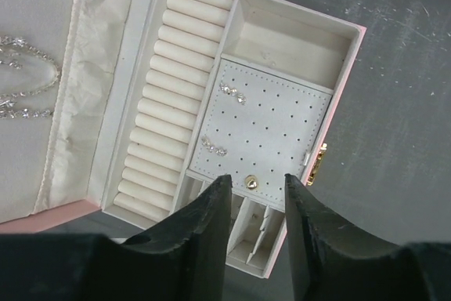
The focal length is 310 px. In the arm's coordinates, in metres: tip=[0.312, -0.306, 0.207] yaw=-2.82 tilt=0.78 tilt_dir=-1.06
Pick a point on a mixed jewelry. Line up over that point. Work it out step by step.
Mixed jewelry: at (12, 47)
Spot straight below the gripper: (281, 152)
Gap right in the picture ≈ -0.157 m
Gap up in the picture ≈ 0.076 m
Picture right, in the arm's axes = (cos(yaw), sin(yaw)) = (cos(-2.82), sin(-2.82)) = (-0.949, -0.316)
Picture up, in the arm's axes = (-sin(yaw), cos(yaw)) = (0.316, -0.949)
Move = gap right · picture right + gap up · picture up = -0.157 · (-0.949, -0.316) + 0.076 · (0.316, -0.949) = (0.173, -0.023) m
Goal = tip + move = (0.312, -0.306) + (0.173, -0.023) = (0.485, -0.329) m
Length of the move = √(0.173² + (-0.023)²) = 0.175 m
Lined up before the move (within 0.02 m)? 0.175 ≥ 0.02, so no
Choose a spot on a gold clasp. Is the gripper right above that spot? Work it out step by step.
Gold clasp: at (322, 150)
Spot straight below the gripper: (281, 152)
Gap right in the picture ≈ 0.033 m
Gap up in the picture ≈ 0.002 m
Picture right, in the arm's axes = (cos(yaw), sin(yaw)) = (cos(-2.82), sin(-2.82)) = (-0.949, -0.316)
Picture up, in the arm's axes = (-sin(yaw), cos(yaw)) = (0.316, -0.949)
Move = gap right · picture right + gap up · picture up = 0.033 · (-0.949, -0.316) + 0.002 · (0.316, -0.949) = (-0.031, -0.012) m
Goal = tip + move = (0.312, -0.306) + (-0.031, -0.012) = (0.281, -0.318) m
Length of the move = √((-0.031)² + (-0.012)²) = 0.033 m
Lined up (within 0.02 m)? 0.033 ≥ 0.02, so no
